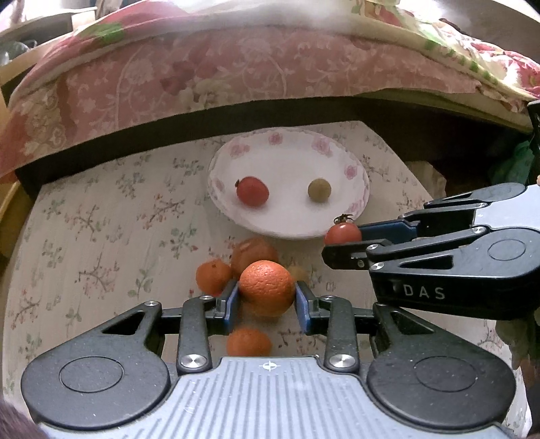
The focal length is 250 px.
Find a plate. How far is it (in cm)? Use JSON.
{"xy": [287, 159], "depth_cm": 32.6}
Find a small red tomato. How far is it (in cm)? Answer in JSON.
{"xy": [252, 191], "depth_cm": 26.3}
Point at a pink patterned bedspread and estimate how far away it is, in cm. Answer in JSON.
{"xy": [117, 75], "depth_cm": 25.4}
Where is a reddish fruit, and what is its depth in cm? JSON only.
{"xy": [344, 230], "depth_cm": 17.9}
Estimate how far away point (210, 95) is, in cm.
31.2
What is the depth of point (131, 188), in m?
0.297
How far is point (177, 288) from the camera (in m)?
0.222
